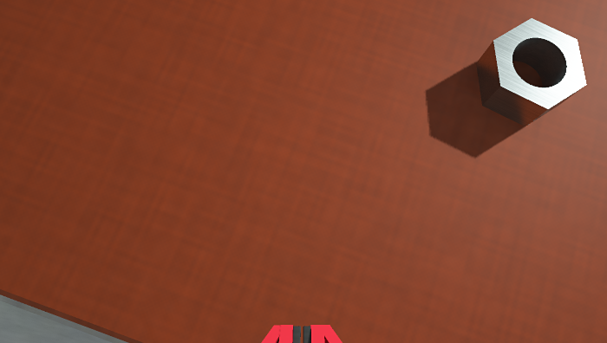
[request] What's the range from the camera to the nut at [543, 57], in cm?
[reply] 17.6 cm.
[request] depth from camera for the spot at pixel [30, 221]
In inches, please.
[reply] 6.4 in.
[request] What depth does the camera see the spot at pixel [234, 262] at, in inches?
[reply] 6.3 in.
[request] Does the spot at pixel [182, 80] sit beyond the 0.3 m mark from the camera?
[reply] Nope.
